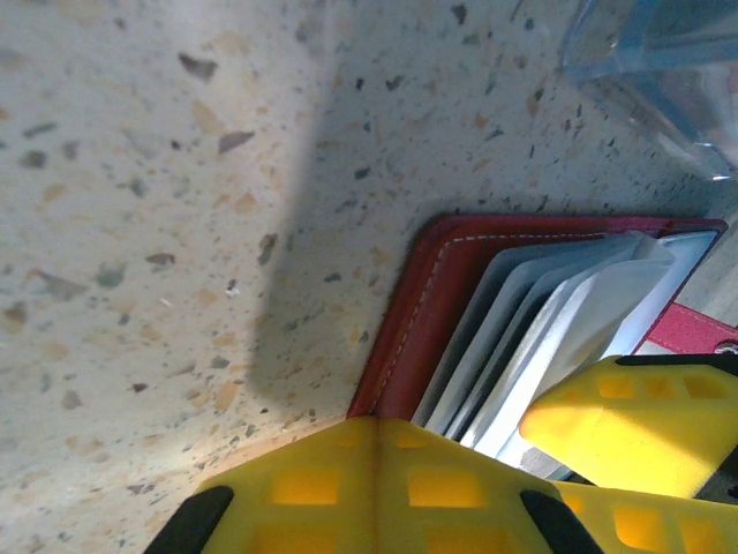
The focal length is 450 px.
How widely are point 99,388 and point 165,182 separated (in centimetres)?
2.6

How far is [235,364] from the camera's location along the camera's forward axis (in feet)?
0.20

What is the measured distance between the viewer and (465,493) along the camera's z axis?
69mm

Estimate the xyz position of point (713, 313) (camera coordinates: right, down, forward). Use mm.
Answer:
(263, 28, 339)

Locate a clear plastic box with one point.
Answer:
[659, 58]

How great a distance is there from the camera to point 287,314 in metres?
0.06

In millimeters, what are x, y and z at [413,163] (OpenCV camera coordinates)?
(6, -15, 61)

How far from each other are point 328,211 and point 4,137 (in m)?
0.03

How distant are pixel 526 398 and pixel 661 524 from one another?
43mm

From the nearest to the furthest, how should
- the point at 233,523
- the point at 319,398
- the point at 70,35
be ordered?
1. the point at 70,35
2. the point at 233,523
3. the point at 319,398

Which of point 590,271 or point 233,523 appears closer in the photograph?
point 233,523

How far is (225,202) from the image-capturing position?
4.8cm

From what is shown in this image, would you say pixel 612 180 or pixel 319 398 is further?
pixel 612 180

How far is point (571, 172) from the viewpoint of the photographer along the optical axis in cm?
8.8

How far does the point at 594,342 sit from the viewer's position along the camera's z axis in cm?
13.7

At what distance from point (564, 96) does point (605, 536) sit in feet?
0.32

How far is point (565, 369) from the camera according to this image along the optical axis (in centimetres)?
14.2

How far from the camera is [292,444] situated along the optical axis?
0.249 ft
